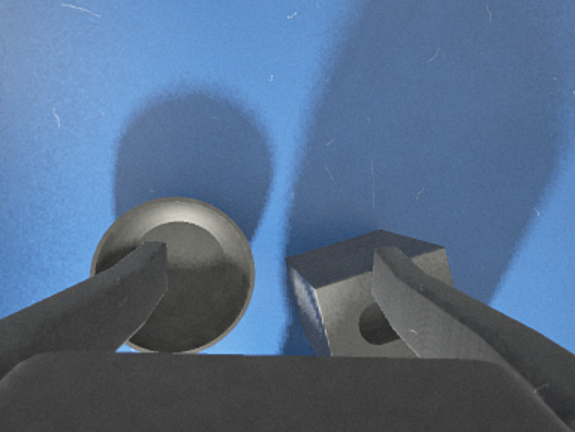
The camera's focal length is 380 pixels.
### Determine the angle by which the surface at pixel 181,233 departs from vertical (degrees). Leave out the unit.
90

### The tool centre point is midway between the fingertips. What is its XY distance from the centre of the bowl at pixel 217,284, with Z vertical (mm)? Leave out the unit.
45

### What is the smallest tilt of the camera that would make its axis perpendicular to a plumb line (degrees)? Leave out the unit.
77

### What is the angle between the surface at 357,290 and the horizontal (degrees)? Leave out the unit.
0

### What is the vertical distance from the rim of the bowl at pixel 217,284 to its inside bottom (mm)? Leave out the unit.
20

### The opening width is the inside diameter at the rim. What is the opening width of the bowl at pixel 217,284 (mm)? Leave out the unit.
79

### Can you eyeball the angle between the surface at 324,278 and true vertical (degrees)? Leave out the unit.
1

